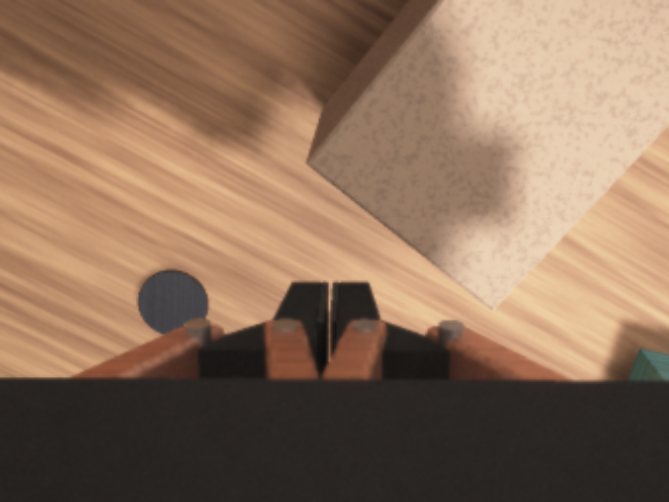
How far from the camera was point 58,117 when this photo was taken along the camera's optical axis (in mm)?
238

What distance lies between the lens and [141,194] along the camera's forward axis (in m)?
0.24

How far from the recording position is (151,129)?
0.24m

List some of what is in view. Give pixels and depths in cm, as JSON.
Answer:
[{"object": "box", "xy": [521, 82], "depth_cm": 15.2}, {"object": "coin", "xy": [171, 301], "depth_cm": 25.4}]

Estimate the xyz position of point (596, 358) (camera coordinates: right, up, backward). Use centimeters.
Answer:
(8.7, -3.6, -25.8)

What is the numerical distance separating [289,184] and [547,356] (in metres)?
0.10

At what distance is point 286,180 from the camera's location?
242 millimetres

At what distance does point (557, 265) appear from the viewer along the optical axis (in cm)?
24.8

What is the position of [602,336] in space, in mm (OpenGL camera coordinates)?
(88, -28, -256)

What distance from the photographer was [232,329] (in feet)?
0.85

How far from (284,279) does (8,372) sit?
0.10 metres

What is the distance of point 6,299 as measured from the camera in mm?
257

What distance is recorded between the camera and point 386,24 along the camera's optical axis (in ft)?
0.74
